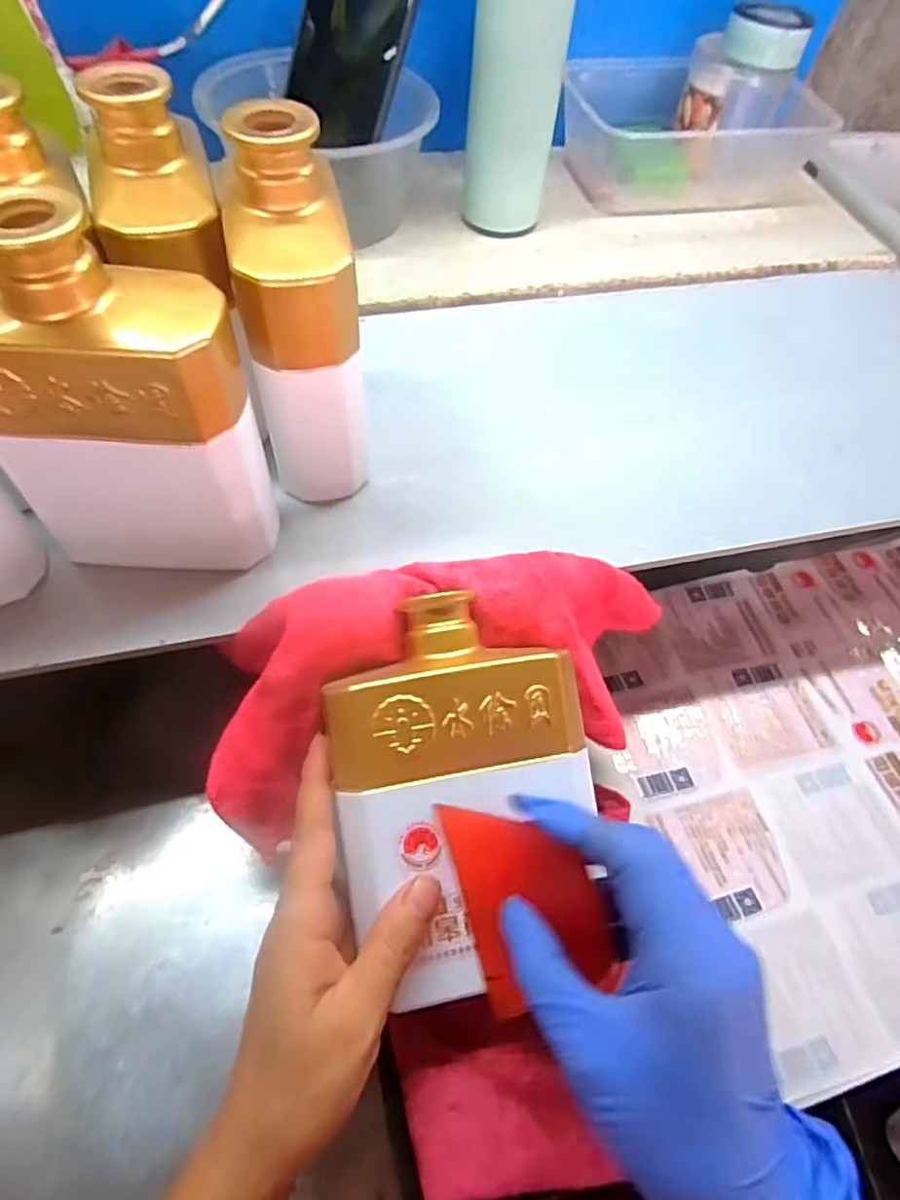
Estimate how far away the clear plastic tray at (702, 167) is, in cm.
57.5
